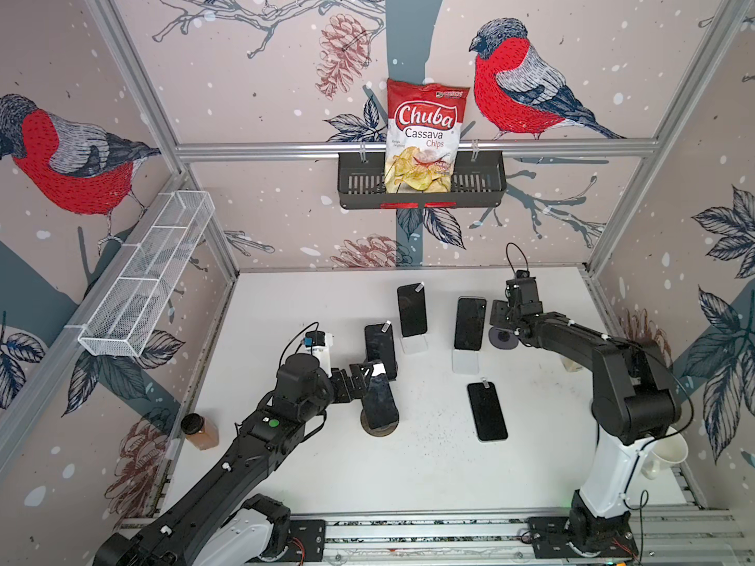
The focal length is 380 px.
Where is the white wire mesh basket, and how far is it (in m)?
(173, 235), 0.890 m
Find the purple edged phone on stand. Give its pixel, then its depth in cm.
(380, 345), 93.3 cm
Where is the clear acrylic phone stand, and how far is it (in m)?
(464, 361), 1.008 m
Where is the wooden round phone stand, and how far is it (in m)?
(380, 431), 0.865 m
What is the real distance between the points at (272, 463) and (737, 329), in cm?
89.0
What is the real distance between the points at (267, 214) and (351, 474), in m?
0.751
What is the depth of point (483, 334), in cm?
96.0
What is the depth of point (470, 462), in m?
0.848
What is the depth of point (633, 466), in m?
0.572
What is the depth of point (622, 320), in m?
1.129
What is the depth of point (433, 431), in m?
0.891
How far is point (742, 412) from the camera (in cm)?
73.5
